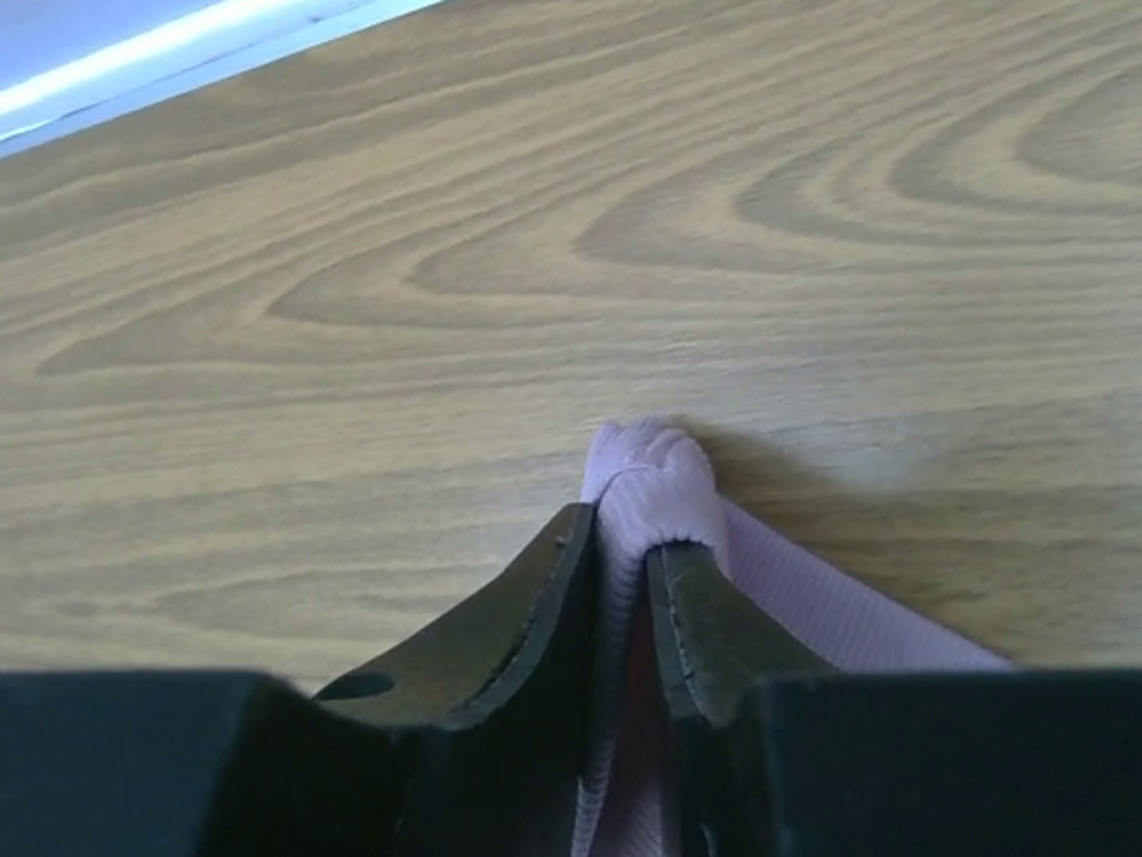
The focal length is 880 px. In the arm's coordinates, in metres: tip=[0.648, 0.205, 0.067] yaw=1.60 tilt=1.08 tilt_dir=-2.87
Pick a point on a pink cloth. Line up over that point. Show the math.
Pink cloth: at (649, 483)
Spot straight below the gripper: (619, 520)
Gap right in the picture ≈ 0.007 m
Gap up in the picture ≈ 0.006 m
Picture right, in the arm's axes = (cos(yaw), sin(yaw)) = (cos(1.60), sin(1.60)) = (-0.029, 1.000)
Picture up, in the arm's axes = (-sin(yaw), cos(yaw)) = (-1.000, -0.029)
Move = gap right · picture right + gap up · picture up = 0.007 · (-0.029, 1.000) + 0.006 · (-1.000, -0.029) = (-0.006, 0.007) m
Goal = tip + move = (0.648, 0.205) + (-0.006, 0.007) = (0.642, 0.212) m
Length of the move = √((-0.006)² + 0.007²) = 0.009 m
Lined up before the move (within 0.02 m)? 0.009 < 0.02, so yes
